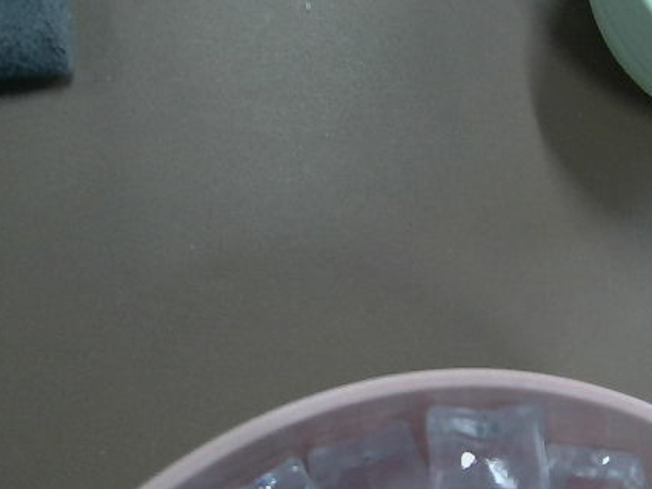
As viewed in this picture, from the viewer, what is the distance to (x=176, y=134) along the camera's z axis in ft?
0.785

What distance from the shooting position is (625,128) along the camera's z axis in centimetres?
26.3

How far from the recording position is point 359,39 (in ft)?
0.840

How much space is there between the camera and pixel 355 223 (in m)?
0.240

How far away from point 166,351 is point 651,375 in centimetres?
16.4

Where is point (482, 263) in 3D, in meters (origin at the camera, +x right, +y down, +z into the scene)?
(0.054, 0.007, 0.243)

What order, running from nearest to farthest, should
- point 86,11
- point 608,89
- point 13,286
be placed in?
1. point 13,286
2. point 86,11
3. point 608,89

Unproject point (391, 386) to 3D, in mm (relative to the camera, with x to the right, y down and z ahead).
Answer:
(17, 36, 181)

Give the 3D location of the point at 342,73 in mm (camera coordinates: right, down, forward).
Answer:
(6, -61, 252)

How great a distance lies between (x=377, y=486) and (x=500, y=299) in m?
0.100

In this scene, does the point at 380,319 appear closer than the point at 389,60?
Yes

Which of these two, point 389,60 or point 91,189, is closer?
point 91,189

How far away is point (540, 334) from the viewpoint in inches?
9.44

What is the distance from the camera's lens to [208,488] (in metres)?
0.159

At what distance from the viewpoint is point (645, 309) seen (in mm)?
247

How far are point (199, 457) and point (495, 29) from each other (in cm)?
18.8

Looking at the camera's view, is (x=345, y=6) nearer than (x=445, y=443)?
No

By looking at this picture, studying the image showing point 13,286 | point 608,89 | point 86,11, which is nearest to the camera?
point 13,286

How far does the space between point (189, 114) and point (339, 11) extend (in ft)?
0.218

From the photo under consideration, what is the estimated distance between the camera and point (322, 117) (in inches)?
9.74

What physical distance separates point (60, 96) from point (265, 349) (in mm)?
106

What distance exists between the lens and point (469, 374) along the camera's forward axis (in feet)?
0.611

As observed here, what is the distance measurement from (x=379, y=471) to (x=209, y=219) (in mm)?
106
